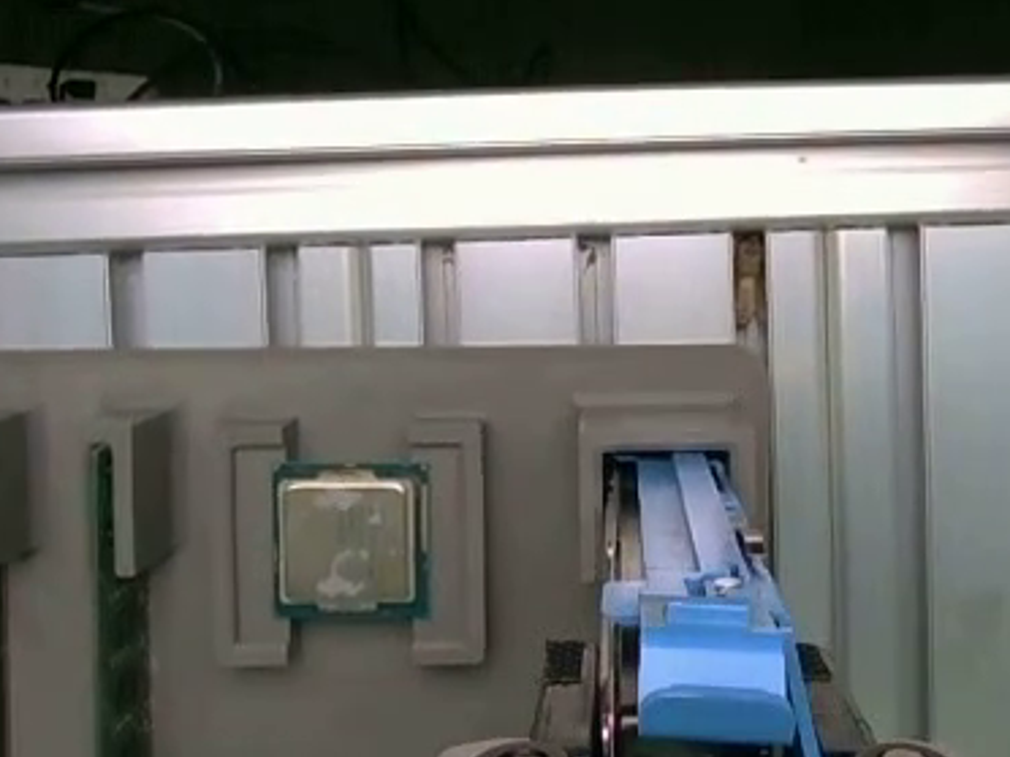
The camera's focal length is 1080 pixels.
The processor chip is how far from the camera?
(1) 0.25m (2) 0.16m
(1) 0.25m

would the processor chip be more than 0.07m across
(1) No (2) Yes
(1) No

